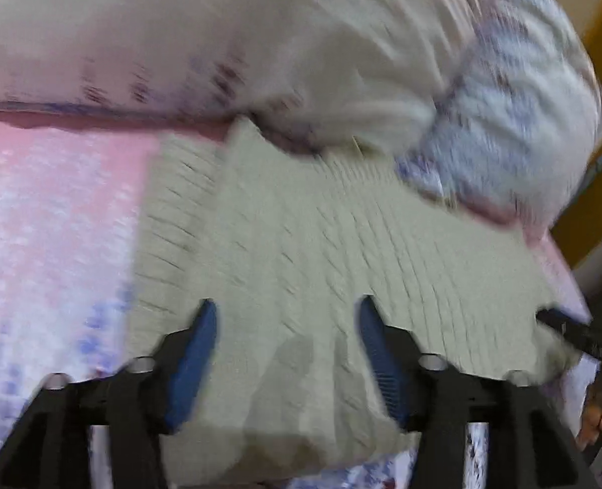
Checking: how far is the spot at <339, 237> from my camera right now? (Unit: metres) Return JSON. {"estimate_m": 0.207}
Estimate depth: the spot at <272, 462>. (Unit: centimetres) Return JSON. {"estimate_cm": 10.4}
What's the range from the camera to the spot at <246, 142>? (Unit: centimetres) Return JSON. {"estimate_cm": 22.9}
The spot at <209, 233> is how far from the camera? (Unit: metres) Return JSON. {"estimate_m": 0.169}
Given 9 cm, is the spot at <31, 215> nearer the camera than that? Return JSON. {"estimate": false}
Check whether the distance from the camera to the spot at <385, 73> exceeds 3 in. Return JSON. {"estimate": true}
